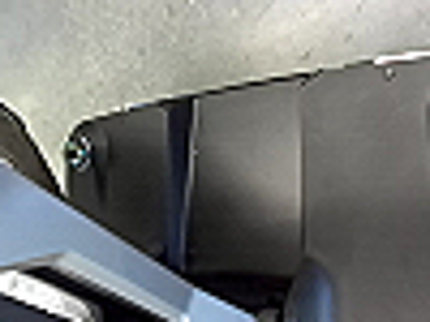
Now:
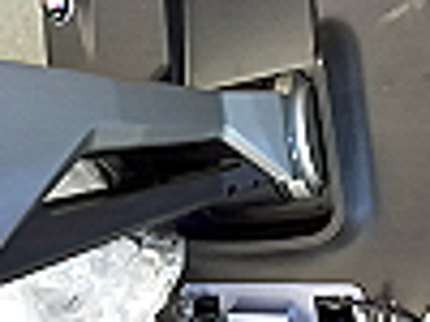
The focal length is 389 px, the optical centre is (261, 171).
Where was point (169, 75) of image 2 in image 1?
[167, 246]
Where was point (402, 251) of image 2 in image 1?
out of view
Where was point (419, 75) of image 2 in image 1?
out of view
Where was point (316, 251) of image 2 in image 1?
out of view
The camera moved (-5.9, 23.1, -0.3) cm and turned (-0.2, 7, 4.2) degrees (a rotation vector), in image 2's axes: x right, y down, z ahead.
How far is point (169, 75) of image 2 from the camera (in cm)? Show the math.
Match in image 1: (167, 246)
Lens distortion: small
Without the rotation = (167, 246) rotated by (0.2, -7, -4.2) degrees = (121, 256)
Parallax in y = 256 - 75 = 181 px
Pixels from centre = 256 - 171 = 85 px
Depth = (focal length × move down - pixels from centre × move ahead) / parallax = (389 × 23.1 - 85 × (-0.3)) / 181 = (8985.9 - (-25.5)) / 181 = 9011.4 / 181 = 49.8 cm
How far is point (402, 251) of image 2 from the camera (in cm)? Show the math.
Match in image 1: out of view, so can't triangulate
Depth ≈ 35.7 cm
